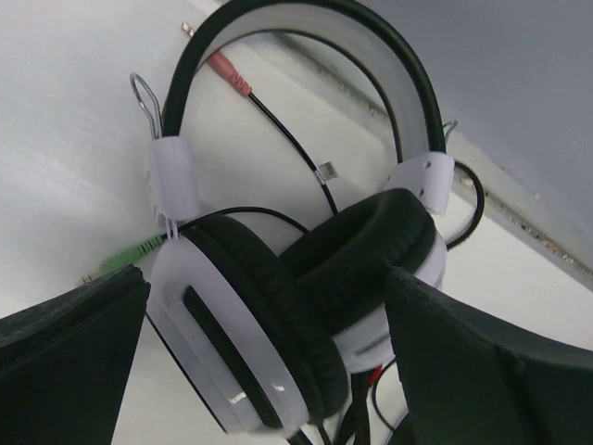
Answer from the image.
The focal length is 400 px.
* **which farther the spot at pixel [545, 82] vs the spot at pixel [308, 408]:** The spot at pixel [545, 82].
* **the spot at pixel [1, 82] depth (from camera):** 179 mm.
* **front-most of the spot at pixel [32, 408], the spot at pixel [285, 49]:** The spot at pixel [32, 408].
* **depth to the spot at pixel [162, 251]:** 152 mm.
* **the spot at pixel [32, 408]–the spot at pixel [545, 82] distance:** 262 mm.
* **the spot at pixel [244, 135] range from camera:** 223 mm.
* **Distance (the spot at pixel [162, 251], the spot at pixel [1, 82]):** 119 mm.
